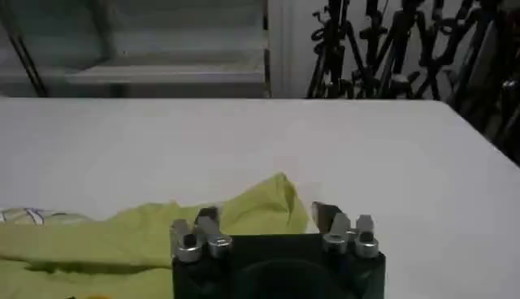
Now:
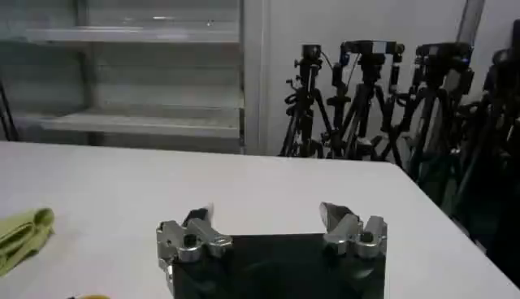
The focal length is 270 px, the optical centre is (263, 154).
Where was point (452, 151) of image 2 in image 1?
[504, 84]
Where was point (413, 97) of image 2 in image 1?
[461, 22]
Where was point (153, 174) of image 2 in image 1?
[184, 125]
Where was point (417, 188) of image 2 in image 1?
[468, 128]
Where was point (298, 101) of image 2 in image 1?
[326, 36]
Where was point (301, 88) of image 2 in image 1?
[329, 22]
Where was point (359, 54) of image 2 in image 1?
out of view
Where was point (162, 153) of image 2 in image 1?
[189, 103]
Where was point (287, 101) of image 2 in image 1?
[313, 37]
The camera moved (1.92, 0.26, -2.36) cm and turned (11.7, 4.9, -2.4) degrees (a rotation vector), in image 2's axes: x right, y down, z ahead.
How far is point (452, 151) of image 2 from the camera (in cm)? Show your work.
Match in image 1: (504, 84)
Lens distortion: small
Without the rotation = (504, 84) rotated by (-11.7, -4.9, 2.4) degrees = (461, 152)
Shift in x = 461 - 452 = 9 px, too small to triangulate
Depth ≈ 101.6 cm
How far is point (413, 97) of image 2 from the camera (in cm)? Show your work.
Match in image 1: (461, 22)
Lens distortion: small
Without the rotation = (461, 22) rotated by (-11.7, -4.9, 2.4) degrees = (419, 97)
Shift in x = 419 - 413 = 6 px, too small to triangulate
Depth ≈ 125.4 cm
